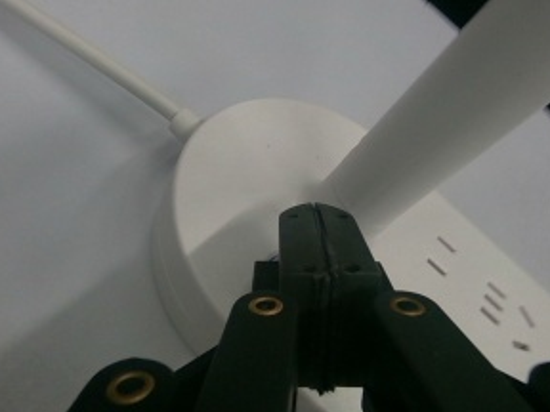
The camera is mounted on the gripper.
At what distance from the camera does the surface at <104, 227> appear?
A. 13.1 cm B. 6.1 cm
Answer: A.
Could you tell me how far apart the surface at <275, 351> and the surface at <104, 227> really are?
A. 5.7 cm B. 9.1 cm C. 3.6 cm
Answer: B.
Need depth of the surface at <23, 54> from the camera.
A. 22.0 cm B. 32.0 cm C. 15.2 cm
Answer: C.
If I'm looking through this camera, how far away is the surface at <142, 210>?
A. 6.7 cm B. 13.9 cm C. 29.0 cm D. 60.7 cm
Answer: B.
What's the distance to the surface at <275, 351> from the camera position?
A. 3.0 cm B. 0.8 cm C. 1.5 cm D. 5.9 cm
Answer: D.
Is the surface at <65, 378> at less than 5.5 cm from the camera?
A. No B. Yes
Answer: A.
